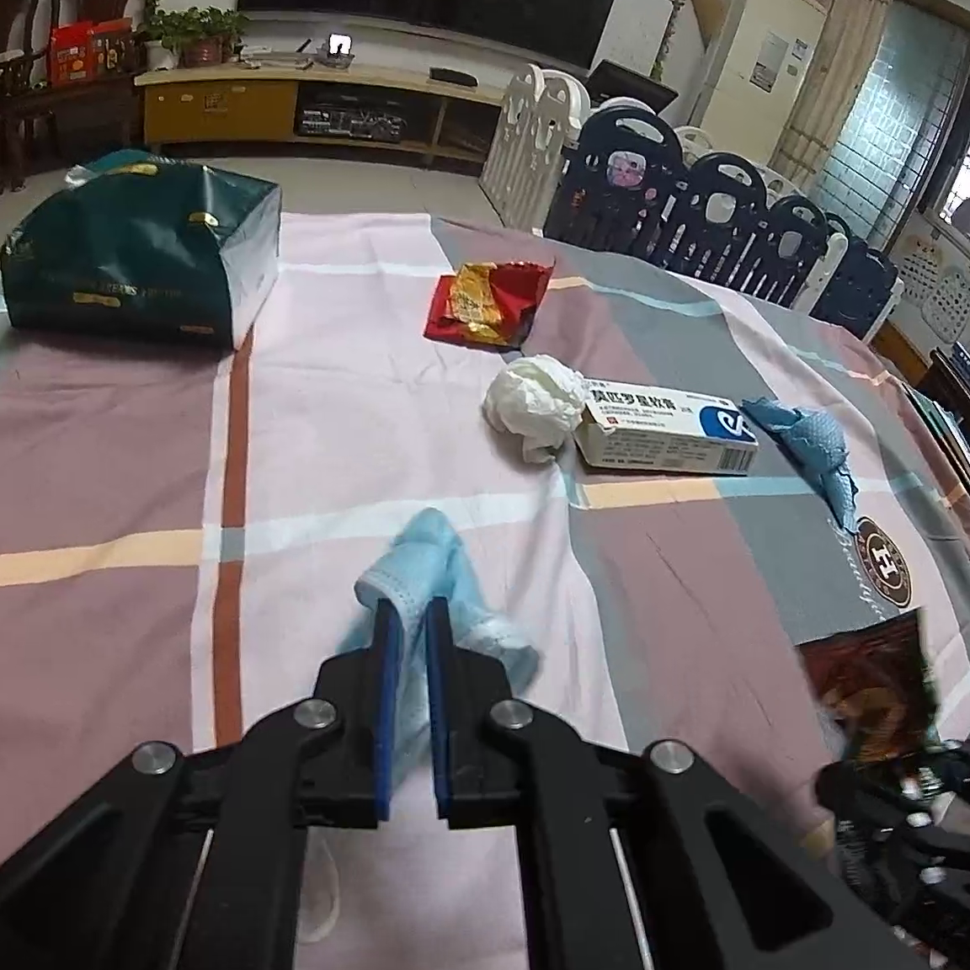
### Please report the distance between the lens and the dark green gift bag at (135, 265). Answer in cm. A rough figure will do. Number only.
22

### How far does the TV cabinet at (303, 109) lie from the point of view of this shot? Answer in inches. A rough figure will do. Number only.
64

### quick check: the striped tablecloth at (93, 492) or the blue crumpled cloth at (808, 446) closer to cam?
striped tablecloth

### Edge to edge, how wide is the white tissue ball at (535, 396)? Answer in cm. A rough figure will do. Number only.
5

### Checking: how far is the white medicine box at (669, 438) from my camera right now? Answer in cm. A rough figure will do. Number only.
25

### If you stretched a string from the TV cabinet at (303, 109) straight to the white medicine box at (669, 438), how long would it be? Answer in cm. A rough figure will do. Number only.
209

